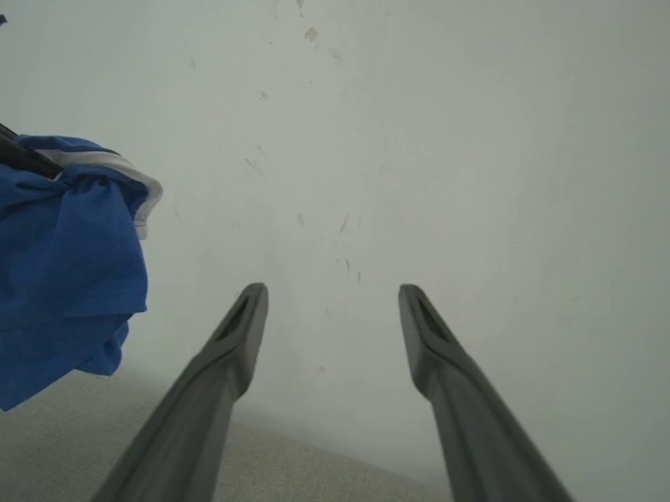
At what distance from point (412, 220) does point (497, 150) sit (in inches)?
4.82

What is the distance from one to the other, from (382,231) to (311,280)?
0.119 m

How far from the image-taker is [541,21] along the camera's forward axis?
1.176ft

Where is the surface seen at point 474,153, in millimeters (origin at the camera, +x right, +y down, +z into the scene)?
(160, -112, 393)

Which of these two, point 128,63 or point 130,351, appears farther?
point 130,351

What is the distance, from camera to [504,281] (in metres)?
0.404

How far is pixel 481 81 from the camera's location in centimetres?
38.1

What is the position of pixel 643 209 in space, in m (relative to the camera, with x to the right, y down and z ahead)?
(0.328, -0.044, 0.357)

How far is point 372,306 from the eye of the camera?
453 mm

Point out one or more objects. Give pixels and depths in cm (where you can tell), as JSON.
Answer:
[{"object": "garment", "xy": [37, 265]}, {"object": "white wall", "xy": [483, 175], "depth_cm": 39.4}]

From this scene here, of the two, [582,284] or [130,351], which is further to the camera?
[130,351]

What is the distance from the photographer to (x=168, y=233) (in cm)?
52.4

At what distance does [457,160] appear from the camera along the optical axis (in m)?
0.399

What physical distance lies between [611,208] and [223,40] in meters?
0.515

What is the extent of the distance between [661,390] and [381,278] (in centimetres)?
34.2

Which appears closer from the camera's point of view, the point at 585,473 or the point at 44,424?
the point at 44,424

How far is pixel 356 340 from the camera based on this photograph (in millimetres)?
468

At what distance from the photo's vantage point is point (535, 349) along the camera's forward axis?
1.333 ft
